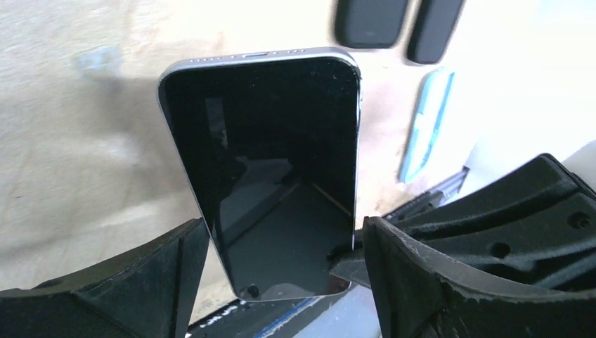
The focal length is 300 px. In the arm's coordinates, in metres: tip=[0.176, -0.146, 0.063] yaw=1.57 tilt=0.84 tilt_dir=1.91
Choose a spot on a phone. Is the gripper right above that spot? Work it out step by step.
Phone: at (261, 108)
Going straight down, the gripper lands at: (286, 223)
Gap right in the picture ~ -0.010 m
Gap up in the picture ~ 0.061 m
Picture right, in the arm's axes = (cos(yaw), sin(yaw)) = (cos(1.57), sin(1.57)) = (0.001, 1.000)
Picture up, in the arm's axes = (-sin(yaw), cos(yaw)) = (-1.000, 0.001)
Move = gap right * picture right + gap up * picture up = -0.010 * (0.001, 1.000) + 0.061 * (-1.000, 0.001) = (-0.061, -0.010) m
Target = tip + move = (0.176, -0.146) + (-0.061, -0.010) = (0.115, -0.156) m
Distance to move = sqrt((-0.061)**2 + (-0.010)**2) = 0.062 m
Lined up (within 0.02 m)? 0.062 >= 0.02, so no
